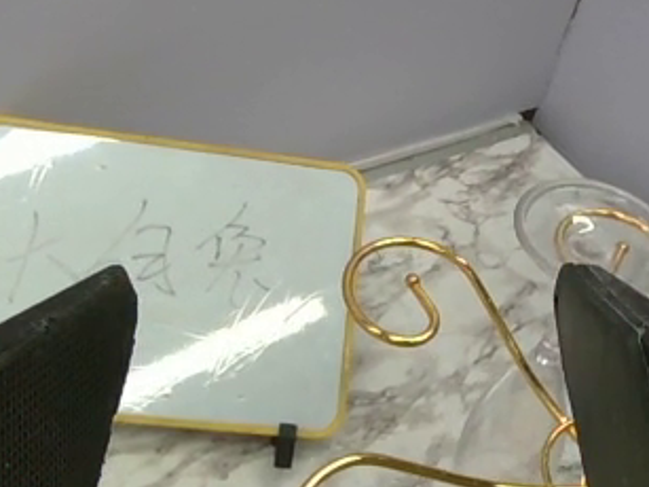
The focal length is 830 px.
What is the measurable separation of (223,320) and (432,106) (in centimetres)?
40.2

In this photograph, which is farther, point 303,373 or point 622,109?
point 622,109

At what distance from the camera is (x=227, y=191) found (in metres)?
0.648

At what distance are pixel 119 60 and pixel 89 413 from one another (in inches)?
22.26

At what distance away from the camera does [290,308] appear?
0.640m

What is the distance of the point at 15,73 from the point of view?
0.617 meters

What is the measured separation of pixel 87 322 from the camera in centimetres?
12.8

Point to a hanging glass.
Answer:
[590,221]

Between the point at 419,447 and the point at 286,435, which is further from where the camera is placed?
the point at 419,447

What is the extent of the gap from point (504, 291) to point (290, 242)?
0.814 feet

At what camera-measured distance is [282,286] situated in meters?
0.642

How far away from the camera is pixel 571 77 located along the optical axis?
3.185ft

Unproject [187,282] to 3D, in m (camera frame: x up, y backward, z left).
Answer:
(-0.028, -0.632, 0.102)

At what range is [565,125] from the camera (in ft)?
3.300

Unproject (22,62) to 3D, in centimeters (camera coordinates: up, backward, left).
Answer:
(13.3, -61.3, 22.0)

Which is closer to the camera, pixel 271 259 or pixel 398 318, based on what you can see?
pixel 271 259

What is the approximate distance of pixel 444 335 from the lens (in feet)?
2.434

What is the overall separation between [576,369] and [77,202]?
1.792ft
